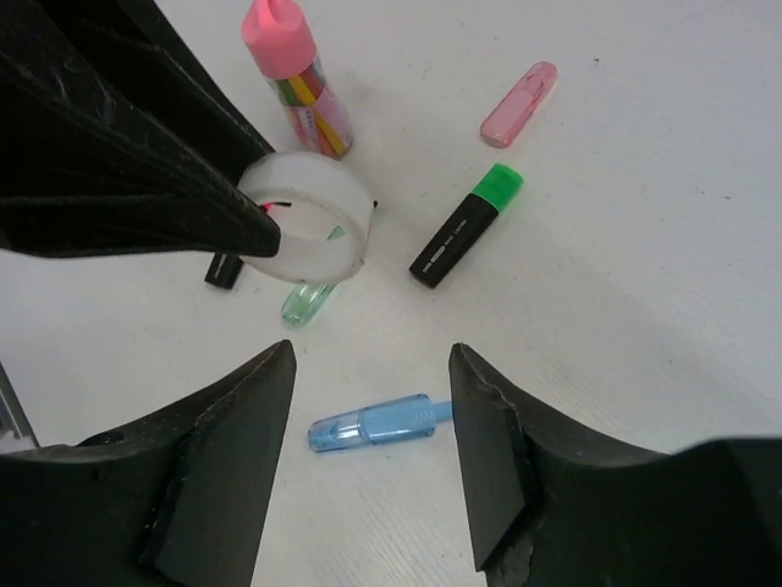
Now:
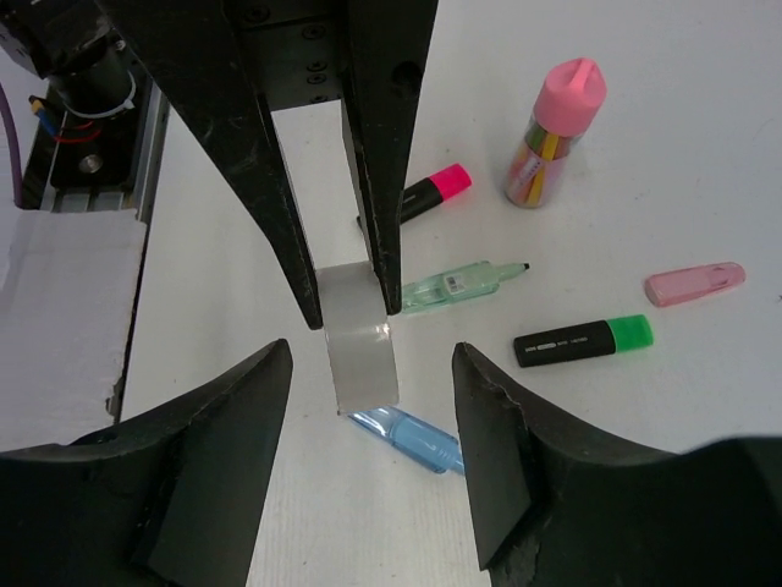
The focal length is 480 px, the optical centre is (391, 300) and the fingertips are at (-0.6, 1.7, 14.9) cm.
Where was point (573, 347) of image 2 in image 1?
[461, 237]
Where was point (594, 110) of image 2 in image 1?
[304, 30]
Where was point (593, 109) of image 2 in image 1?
[301, 30]
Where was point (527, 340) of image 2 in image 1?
[420, 262]
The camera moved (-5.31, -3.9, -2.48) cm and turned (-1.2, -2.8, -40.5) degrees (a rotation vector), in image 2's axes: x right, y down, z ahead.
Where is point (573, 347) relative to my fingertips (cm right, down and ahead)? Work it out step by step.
Same point in image 1: (461, 237)
Lens distortion: small
Corrected for the turn = (461, 237) rotated by (1.2, 2.8, 40.5) degrees = (511, 296)
Shift in x = 511 - 573 = -62 px
Pixels from centre = 511 - 391 = 120 px
Depth = (focal length * move right - pixels from centre * move ahead) / shift = (480 * (-5.31) - 120 * (-2.48)) / (-62) = (-2548.8 - (-297.6)) / (-62) = -2251.2 / (-62) = 36.3 cm
Right of the camera = (x - centre x) * depth / focal length = (573 - 391) * 36.3 / 480 = 13.8 cm
Down from the camera = (y - centre y) * depth / focal length = (347 - 300) * 36.3 / 480 = 3.6 cm
From the fingertips = (right, down, depth) - fingertips = (13.8, 3.6, 36.3) - (-0.6, 1.7, 14.9) = (14.4, 1.9, 21.4) cm
Between the fingers? no
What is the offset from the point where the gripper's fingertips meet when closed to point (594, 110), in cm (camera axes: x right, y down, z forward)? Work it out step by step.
Same point in image 1: (304, 30)
Lens distortion: small
Corrected for the turn = (304, 30) rotated by (1.2, 2.8, 40.5) degrees = (527, 33)
Shift in y = 33 - 110 = -77 px
Pixels from centre = 33 - 300 = -267 px
Depth = (focal length * move down - pixels from centre * move ahead) / shift = (480 * (-3.9) - (-267) * (-2.48)) / (-77) = (-1872 - 662.16) / (-77) = -2534.16 / (-77) = 32.9 cm
Right of the camera ~ 14.1 cm
Down from the camera ~ -13.1 cm
From the fingertips = (right, down, depth) - fingertips = (14.1, -13.1, 32.9) - (-0.6, 1.7, 14.9) = (14.7, -14.8, 18.0) cm
Between the fingers? no
